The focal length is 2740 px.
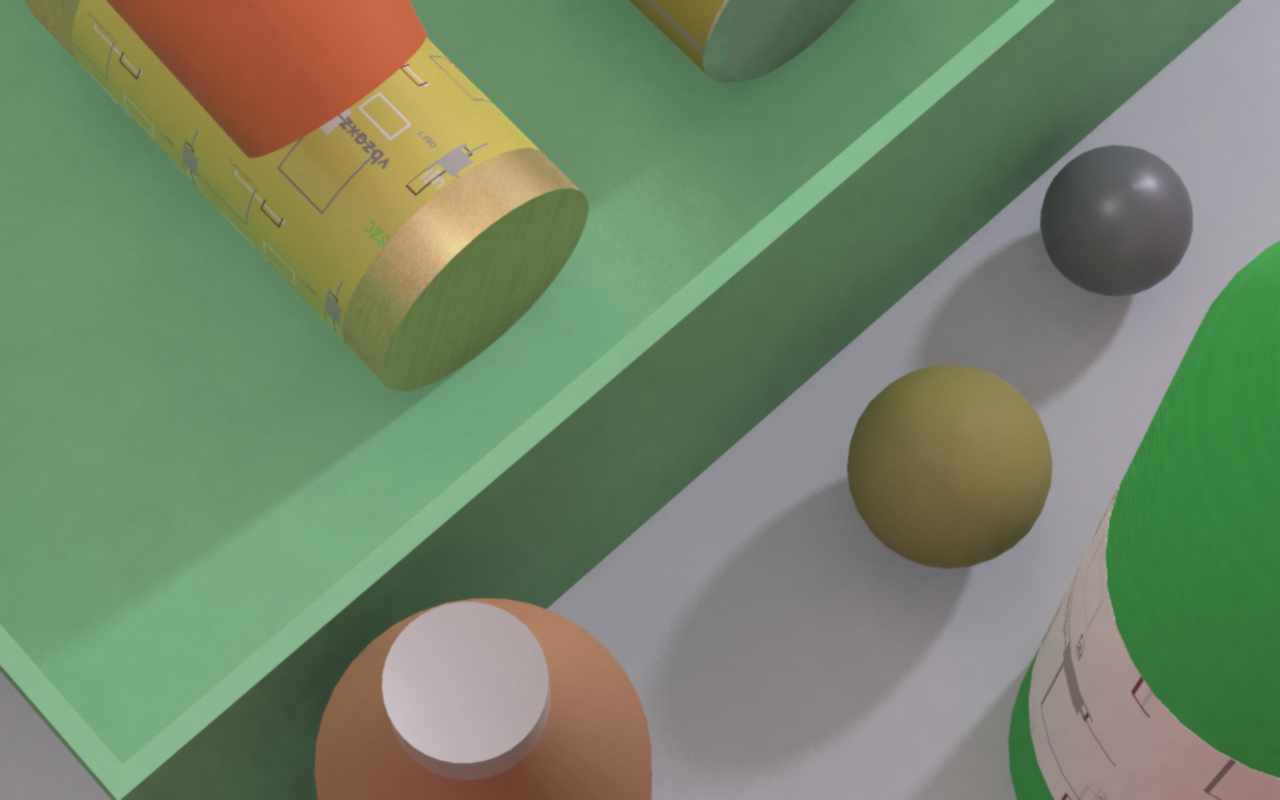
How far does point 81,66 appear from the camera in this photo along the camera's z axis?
0.757 meters

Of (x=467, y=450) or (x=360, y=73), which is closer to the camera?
(x=360, y=73)

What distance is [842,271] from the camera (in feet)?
2.201

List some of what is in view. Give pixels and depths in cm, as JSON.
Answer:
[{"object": "bottle", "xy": [484, 712], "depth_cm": 49.1}]

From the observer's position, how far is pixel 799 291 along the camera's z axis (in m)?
0.656

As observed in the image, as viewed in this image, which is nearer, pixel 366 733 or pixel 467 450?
pixel 366 733

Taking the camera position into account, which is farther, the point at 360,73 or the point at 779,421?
the point at 779,421

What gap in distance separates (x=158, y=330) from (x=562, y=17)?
142 millimetres

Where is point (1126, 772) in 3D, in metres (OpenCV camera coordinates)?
(0.104, 0.079, 0.583)

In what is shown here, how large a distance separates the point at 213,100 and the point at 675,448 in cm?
14.3

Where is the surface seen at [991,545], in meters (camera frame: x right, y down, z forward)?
(0.087, 0.036, 0.676)

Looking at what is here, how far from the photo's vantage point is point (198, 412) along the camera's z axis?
0.720m

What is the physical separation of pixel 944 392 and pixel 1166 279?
97 millimetres

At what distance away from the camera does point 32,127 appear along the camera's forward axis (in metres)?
0.750

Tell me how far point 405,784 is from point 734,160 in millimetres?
277

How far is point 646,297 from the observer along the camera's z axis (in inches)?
28.81

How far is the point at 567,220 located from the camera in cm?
69.9

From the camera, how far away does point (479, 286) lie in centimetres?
68.8
